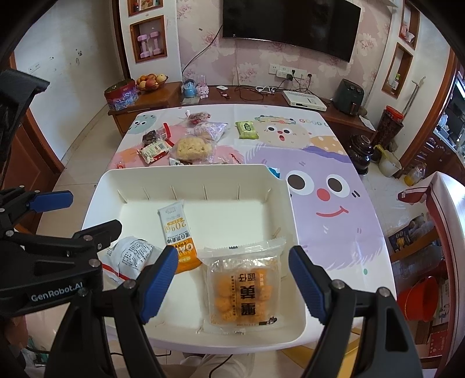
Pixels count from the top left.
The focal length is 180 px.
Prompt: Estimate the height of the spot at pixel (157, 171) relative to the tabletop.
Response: 3.1 in

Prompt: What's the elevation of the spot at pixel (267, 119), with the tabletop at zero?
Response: 0.0 in

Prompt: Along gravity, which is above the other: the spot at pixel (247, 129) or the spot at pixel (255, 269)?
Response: the spot at pixel (255, 269)

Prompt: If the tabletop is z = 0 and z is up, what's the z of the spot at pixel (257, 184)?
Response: 1.8 in

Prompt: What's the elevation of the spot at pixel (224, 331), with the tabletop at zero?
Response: 1.6 in

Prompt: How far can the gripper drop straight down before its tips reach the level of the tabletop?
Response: 6.0 in

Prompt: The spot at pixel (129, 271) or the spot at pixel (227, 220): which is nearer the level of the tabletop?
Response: the spot at pixel (227, 220)

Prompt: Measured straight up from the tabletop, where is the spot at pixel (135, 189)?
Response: 1.4 in

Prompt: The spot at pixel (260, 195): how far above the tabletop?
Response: 0.7 in

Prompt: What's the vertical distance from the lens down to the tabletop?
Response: 11.1 in

